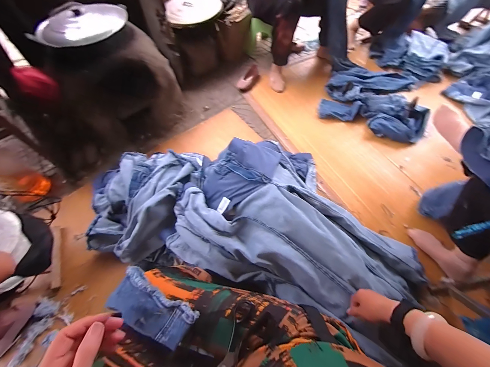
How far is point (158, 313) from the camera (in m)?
0.390
